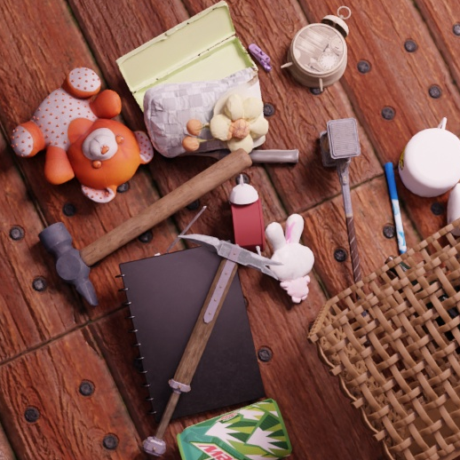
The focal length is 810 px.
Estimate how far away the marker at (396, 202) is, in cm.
123.0
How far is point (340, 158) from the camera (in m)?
1.170
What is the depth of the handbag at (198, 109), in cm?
117.0
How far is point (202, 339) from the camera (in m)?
1.114
